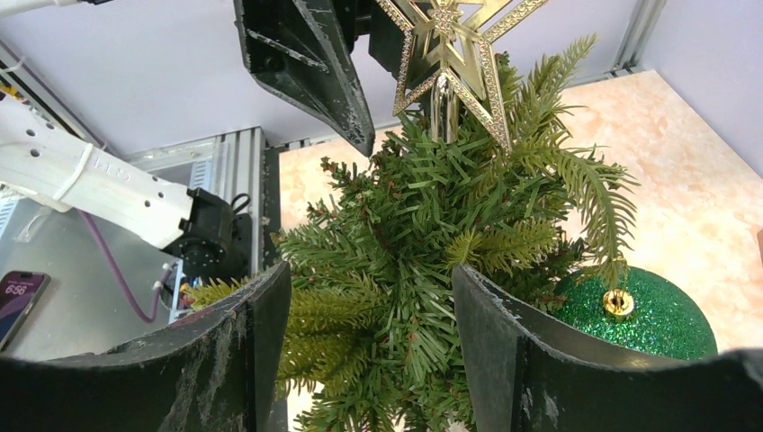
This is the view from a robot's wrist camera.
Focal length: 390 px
Input: If sunlight bounced off a mirror at the gold star at x=470, y=71 and landed on the green glitter ball at x=666, y=330, which way in the frame would the reflected light travel, right or left?
Output: right
Input: When swapping the green glitter ball at x=666, y=330 and the gold star at x=470, y=71, which object travels toward the left of the frame: the green glitter ball at x=666, y=330 or the gold star at x=470, y=71?
Output: the green glitter ball
